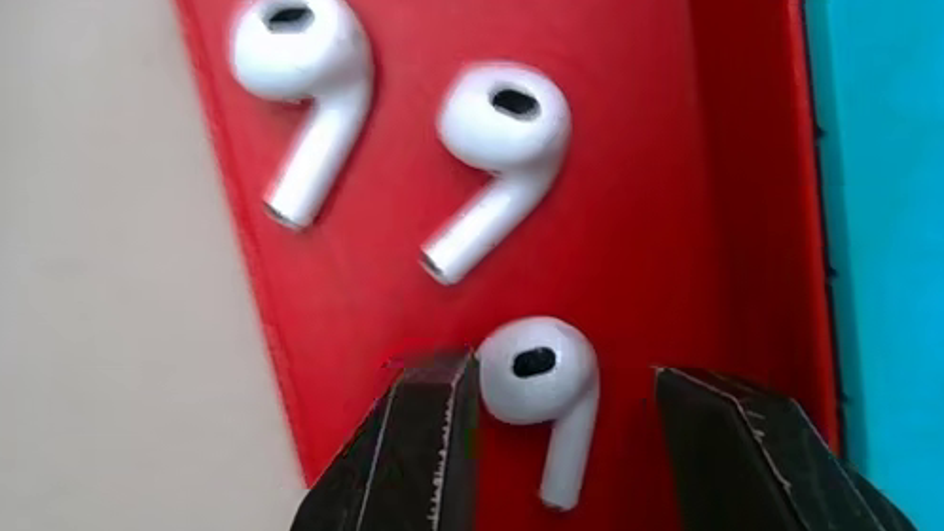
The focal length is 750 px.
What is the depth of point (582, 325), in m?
0.112
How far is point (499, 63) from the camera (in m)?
0.104
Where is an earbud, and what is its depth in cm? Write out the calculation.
Pixel: (539, 376)
Endpoints: (491, 413), (596, 413)
Size in the image = 596 - 491 = 105 px
Real size ≈ 1.6 cm
Distance from the camera = focal length · real size / size in the image = 750 · 1.6 / 105 = 11.4 cm
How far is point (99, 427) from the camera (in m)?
0.105
